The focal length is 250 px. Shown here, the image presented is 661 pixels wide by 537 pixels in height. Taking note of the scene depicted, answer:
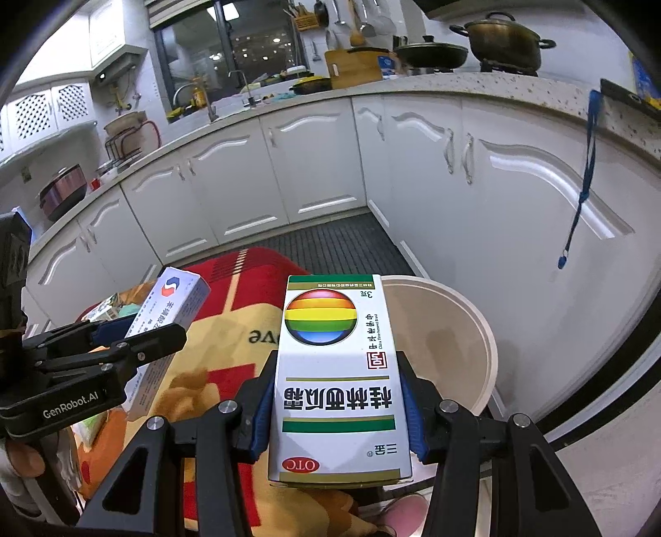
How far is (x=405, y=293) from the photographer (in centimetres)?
39.5

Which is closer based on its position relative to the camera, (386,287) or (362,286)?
(362,286)

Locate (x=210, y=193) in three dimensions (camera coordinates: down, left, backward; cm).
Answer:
(-55.1, 67.3, -121.6)

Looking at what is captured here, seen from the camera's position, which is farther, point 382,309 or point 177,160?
point 177,160

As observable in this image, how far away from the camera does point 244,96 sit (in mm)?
1249

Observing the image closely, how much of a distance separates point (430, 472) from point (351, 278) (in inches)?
17.91

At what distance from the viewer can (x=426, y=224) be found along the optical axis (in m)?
0.72

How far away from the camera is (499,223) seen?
38.2 centimetres

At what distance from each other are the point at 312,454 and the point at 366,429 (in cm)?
2.1

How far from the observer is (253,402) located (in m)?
0.08

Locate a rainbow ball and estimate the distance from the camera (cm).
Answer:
[321, 317], 11.8 cm

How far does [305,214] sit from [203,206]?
59.9 cm

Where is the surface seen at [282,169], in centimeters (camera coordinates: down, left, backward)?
(-65.6, 26.2, -121.7)

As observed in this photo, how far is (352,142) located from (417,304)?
1121 mm

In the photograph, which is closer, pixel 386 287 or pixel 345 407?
pixel 345 407

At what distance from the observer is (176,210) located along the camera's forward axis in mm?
1228

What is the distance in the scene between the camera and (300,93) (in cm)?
116.7

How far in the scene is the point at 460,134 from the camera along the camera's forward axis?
15.49 inches
